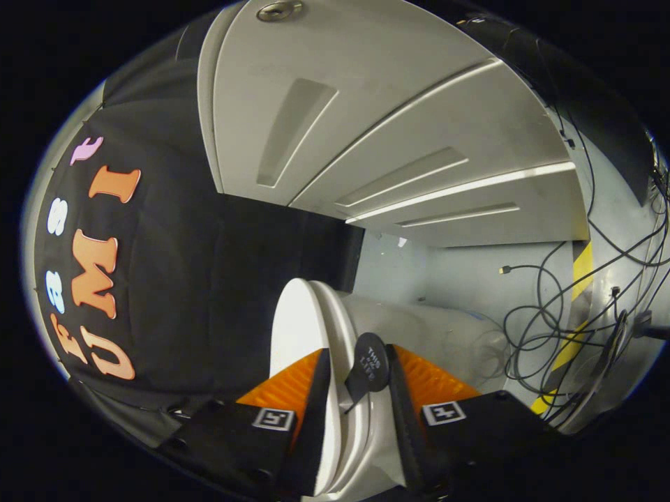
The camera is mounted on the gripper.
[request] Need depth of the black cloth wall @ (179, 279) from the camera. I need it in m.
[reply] 0.777
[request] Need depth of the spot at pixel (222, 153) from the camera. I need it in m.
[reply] 0.202
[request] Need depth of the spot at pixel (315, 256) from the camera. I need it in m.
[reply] 1.061
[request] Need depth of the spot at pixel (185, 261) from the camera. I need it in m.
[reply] 0.787
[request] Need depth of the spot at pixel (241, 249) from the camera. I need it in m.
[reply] 0.895
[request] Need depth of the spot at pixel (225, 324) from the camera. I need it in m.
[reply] 0.891
